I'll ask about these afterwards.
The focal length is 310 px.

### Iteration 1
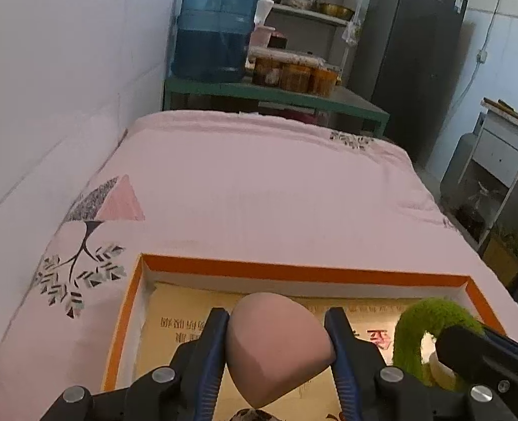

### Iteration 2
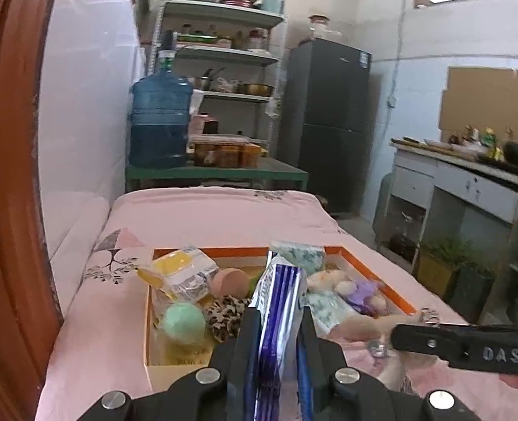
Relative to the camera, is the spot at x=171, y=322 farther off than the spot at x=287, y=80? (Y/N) N.
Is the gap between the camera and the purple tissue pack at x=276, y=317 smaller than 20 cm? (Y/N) Y.
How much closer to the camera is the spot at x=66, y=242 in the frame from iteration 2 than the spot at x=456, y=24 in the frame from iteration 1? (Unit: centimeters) 121.0 cm.
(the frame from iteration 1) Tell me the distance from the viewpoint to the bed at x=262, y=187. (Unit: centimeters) 38.0 cm.
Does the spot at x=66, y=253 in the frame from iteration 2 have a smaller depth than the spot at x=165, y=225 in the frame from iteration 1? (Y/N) N.
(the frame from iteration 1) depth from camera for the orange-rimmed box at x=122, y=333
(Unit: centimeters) 15.7 cm.
